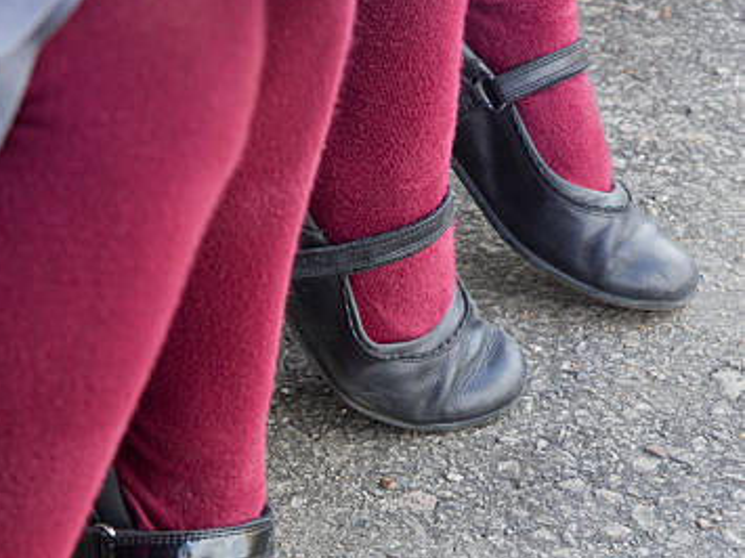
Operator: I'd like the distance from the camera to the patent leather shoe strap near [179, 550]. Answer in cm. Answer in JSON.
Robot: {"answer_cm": 89.7}
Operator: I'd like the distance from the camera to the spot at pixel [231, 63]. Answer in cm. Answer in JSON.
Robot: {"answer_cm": 67.6}
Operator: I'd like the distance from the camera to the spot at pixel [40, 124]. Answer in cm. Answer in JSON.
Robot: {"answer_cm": 66.4}
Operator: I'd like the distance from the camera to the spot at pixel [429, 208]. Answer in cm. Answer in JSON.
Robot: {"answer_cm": 110.5}
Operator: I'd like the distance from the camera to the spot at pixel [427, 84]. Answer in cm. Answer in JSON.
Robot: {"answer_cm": 104.8}
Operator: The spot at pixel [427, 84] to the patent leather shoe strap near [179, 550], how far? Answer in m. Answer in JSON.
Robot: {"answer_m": 0.287}
